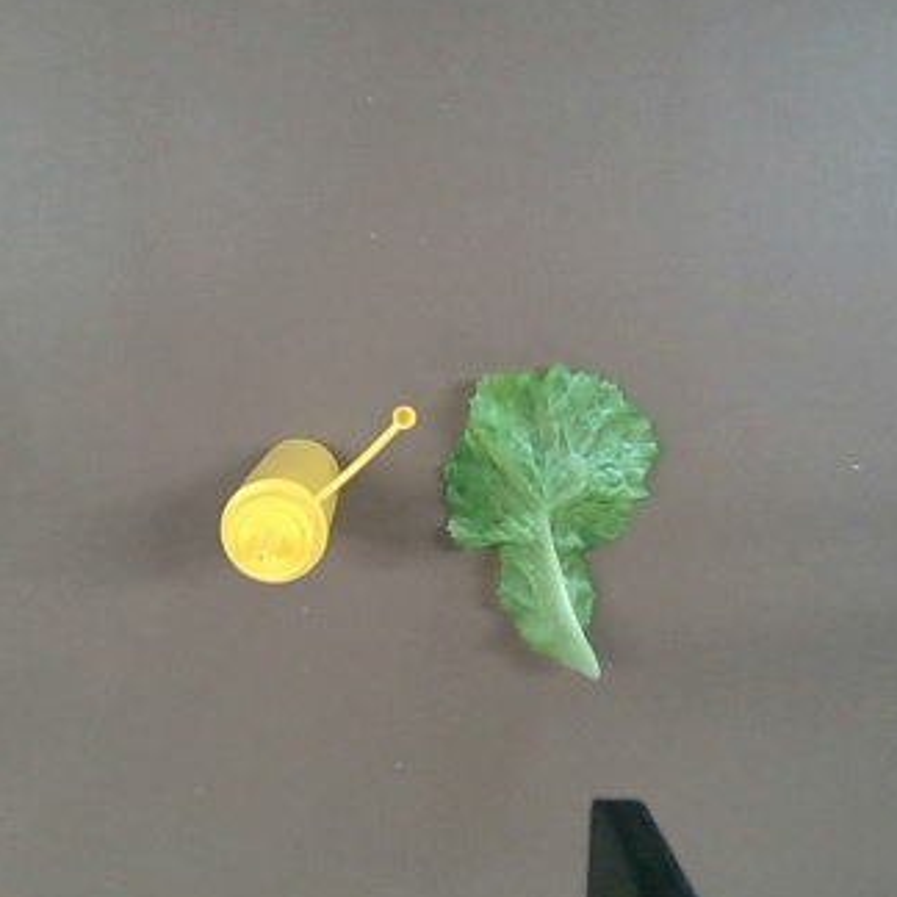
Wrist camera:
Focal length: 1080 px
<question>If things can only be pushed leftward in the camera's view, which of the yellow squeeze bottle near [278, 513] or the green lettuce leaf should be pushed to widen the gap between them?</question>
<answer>the yellow squeeze bottle</answer>
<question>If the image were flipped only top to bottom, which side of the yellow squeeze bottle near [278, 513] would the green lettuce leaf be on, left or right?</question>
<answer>right</answer>
